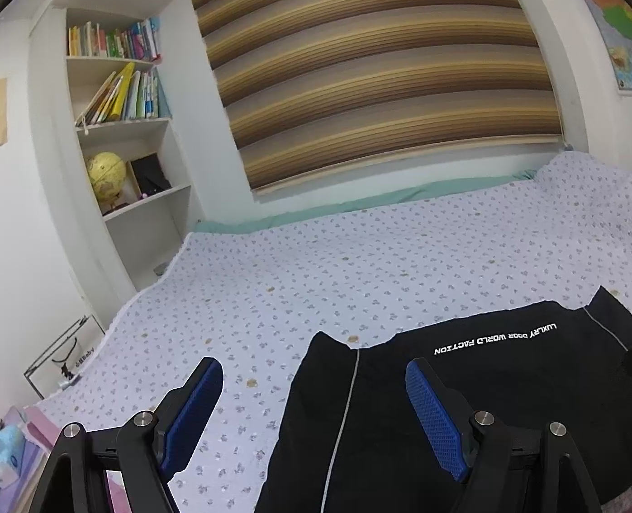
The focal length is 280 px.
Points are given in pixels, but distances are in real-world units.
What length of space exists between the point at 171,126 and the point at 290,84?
587 mm

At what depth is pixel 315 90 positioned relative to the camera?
0.924m

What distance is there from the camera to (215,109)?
1.012 m

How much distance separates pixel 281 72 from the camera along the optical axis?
0.900 metres

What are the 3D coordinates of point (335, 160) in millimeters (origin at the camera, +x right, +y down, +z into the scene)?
(73, -378, 1051)

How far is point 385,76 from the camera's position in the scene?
859mm

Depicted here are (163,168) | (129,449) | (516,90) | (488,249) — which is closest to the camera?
(129,449)

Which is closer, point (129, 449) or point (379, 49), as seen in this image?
point (129, 449)

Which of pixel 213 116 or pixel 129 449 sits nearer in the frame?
pixel 129 449

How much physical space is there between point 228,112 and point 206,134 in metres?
0.144

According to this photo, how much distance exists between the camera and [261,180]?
113.9 centimetres

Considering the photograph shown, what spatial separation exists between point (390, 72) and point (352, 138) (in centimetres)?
31.0

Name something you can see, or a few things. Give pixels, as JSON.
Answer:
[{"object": "bookshelf", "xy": [128, 125]}]

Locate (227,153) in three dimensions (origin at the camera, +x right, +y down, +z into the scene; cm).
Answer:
(-37.7, -44.8, 110.6)

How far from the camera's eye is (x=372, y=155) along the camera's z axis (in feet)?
3.324

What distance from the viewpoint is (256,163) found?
110.8 cm

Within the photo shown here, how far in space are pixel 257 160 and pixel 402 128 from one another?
592 mm

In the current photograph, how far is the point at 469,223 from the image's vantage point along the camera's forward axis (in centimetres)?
66.3
